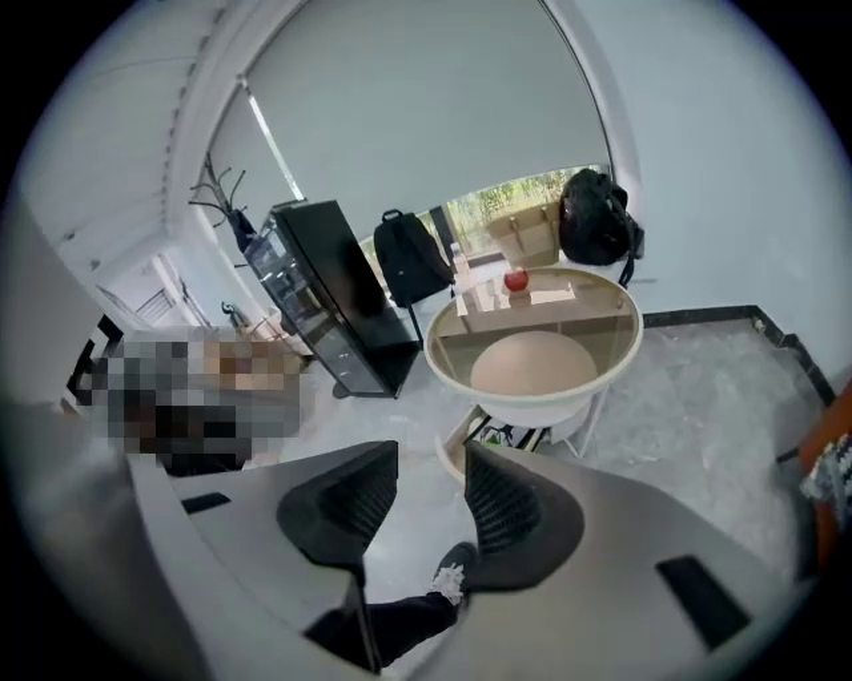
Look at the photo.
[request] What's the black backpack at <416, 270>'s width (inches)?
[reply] 12.7 inches
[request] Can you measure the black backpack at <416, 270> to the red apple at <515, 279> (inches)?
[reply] 23.4 inches
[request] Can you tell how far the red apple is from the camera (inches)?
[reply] 23.9 inches
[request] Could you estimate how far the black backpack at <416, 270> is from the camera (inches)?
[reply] 41.3 inches
